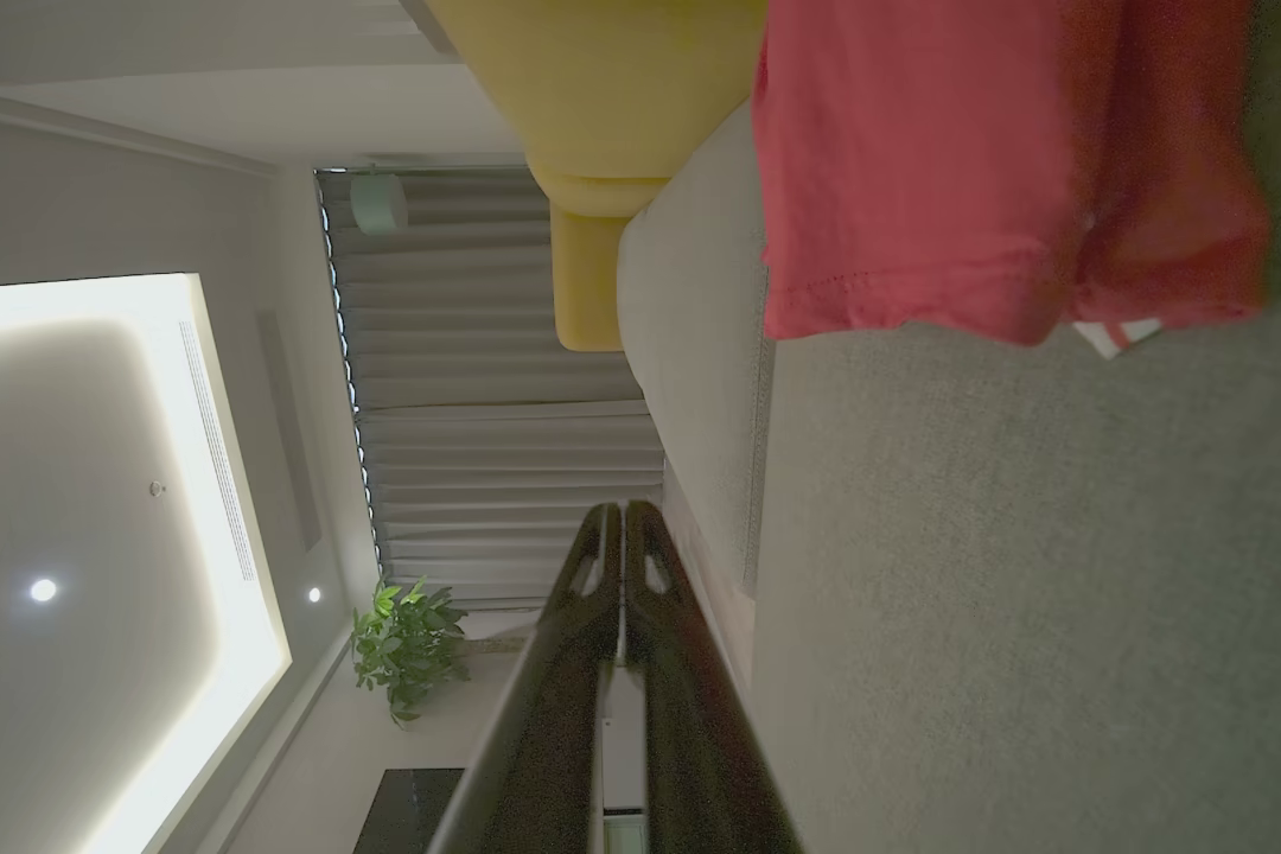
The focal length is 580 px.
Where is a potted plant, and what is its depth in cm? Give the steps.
Location: (408, 632)
Edge pixels: (405, 593), (413, 718)
Apparent span = sqrt((413 - 405)**2 + (718 - 593)**2) = 125 px
Physical span ~ 73.9 cm
Distance from the camera = focal length * physical span / apparent span = 580 * 73.9 / 125 = 342.9 cm
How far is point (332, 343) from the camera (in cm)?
366.1
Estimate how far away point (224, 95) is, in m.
1.76
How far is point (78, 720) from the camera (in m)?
2.23
